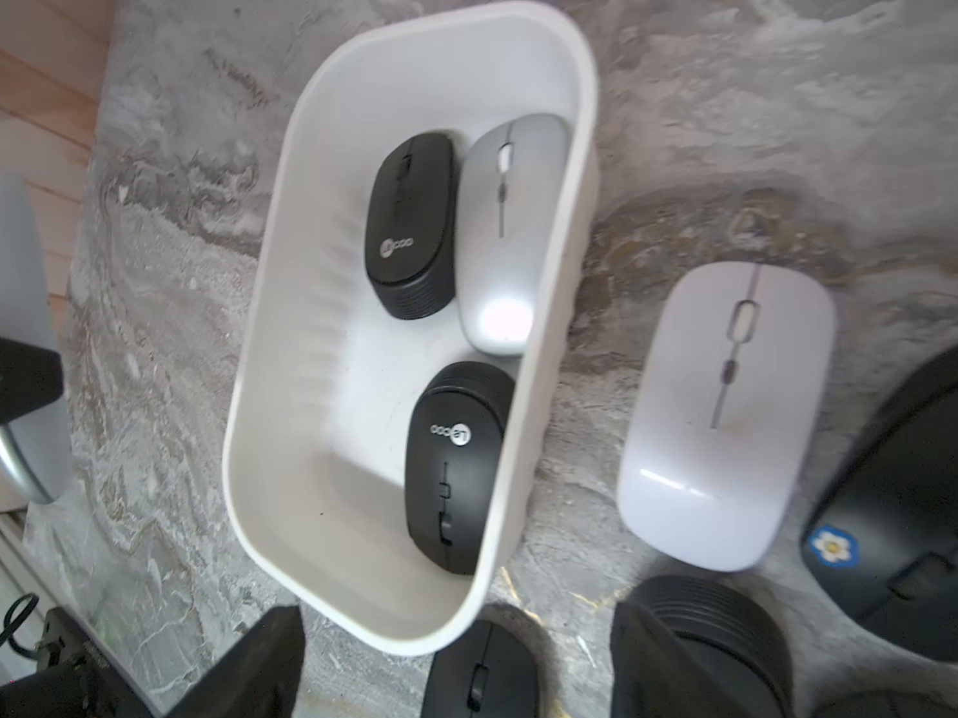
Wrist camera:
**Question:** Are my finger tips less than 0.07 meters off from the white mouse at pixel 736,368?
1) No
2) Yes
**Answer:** 1

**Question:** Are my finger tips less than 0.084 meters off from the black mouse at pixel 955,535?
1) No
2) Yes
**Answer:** 1

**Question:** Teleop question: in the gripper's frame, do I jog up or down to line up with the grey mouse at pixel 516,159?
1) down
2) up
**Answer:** 2

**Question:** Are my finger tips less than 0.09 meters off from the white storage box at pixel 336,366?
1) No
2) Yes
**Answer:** 1

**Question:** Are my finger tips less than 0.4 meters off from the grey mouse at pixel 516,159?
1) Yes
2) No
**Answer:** 1

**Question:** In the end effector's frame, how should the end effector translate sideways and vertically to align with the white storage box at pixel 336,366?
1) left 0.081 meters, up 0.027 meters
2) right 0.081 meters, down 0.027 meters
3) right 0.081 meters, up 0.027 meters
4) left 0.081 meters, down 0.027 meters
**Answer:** 4

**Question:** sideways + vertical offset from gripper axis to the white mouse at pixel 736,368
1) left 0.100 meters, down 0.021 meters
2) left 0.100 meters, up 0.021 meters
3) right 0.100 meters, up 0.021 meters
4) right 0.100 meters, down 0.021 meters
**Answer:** 3

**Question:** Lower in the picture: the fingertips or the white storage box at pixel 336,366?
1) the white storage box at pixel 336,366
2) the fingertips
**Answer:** 2

